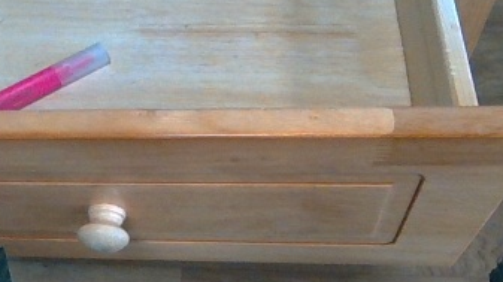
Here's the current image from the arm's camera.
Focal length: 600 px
Q1. Which way is the open light-oak drawer at (164, 124), left or right of the gripper jaws?
A1. left

Q2. Lateral offset direction of the pale cap at (85, 63) relative to the TCP: left or right?
A2. left

Q3. Along the tool's pointing axis, how far past the tip is the pale cap at (85, 63)?
A3. That'd be 29.2cm.

Q4. remaining end effector advance to the open light-oak drawer at (164, 124)?
A4. Around 13.0cm forward.

